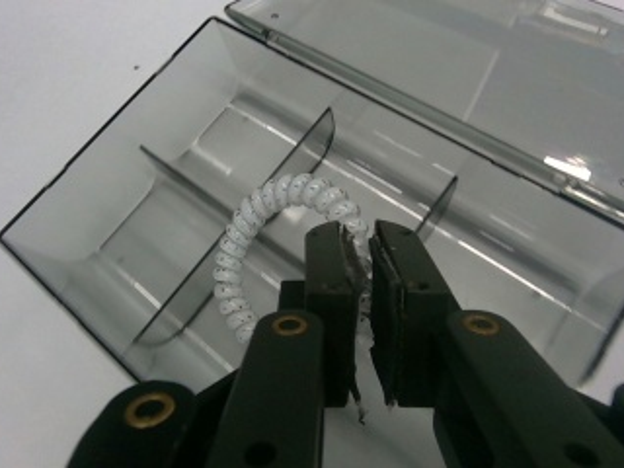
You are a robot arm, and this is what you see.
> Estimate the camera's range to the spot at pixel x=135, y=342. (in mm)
About 158 mm
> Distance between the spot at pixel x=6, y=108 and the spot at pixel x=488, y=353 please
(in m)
About 0.285 m
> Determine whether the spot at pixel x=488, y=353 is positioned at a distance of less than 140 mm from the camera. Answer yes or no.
Yes
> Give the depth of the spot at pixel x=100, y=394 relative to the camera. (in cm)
About 17.7 cm
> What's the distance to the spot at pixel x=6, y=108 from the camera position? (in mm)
About 244 mm
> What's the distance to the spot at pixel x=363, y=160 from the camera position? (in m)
About 0.188 m
